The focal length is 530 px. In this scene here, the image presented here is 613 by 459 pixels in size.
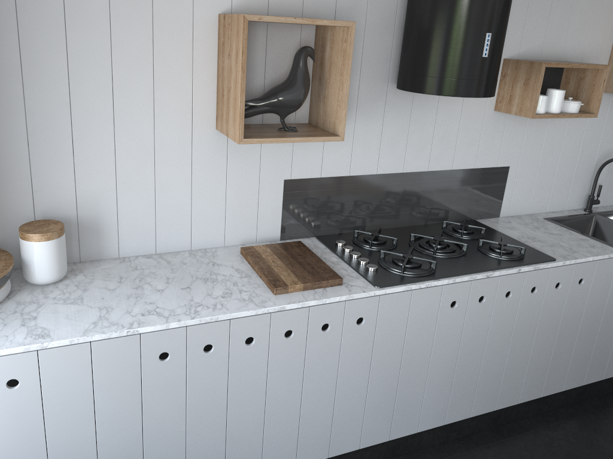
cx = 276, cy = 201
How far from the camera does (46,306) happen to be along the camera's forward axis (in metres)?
1.81

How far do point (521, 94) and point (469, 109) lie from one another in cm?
24

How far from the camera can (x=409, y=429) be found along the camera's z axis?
238 centimetres

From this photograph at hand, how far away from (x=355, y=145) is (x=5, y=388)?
1694 mm

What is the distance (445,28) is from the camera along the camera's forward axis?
6.77 feet

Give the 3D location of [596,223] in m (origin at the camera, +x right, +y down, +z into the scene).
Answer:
(1.89, 0.13, 3.12)

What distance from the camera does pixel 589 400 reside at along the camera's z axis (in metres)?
2.89

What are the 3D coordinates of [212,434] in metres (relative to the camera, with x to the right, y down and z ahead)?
(-0.23, 0.87, 1.96)

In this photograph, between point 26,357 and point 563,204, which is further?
point 563,204

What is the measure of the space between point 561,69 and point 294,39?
157 centimetres

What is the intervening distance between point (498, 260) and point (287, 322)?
1.09 meters

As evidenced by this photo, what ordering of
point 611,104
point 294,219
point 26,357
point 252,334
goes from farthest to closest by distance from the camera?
point 611,104
point 294,219
point 252,334
point 26,357

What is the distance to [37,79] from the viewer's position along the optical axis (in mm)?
1886

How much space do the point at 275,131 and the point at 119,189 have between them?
0.67 metres

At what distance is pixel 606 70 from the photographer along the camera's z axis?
2612mm

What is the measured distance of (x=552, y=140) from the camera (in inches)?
117

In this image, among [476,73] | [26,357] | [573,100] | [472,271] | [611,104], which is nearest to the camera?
[26,357]

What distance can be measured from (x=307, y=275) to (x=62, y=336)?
0.91 metres

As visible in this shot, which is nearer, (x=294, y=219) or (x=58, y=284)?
(x=58, y=284)

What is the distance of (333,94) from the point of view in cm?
212

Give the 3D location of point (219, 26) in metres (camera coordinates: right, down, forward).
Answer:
(-0.22, -0.68, 2.05)

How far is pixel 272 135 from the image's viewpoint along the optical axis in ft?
6.68
